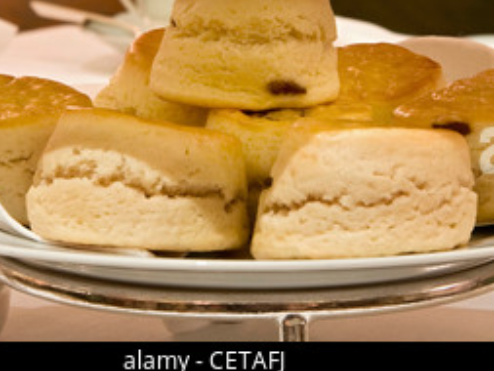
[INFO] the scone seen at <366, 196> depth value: 486mm
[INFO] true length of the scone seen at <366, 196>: 54mm
